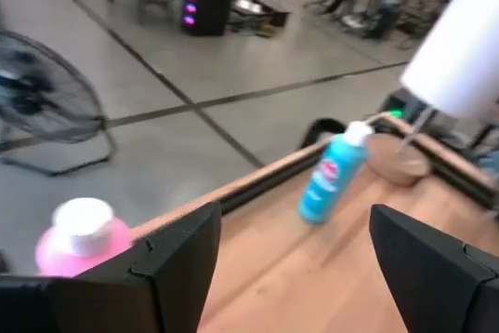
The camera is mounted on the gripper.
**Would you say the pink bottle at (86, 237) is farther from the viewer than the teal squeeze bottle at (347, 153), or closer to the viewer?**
closer

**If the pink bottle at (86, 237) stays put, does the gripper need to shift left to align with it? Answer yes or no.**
yes

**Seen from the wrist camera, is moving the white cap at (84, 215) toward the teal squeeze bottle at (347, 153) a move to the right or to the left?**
right

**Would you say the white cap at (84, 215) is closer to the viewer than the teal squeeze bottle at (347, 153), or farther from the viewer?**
closer

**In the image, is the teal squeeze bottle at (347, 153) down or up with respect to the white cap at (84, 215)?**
up

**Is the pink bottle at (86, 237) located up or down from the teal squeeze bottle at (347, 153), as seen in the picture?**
down

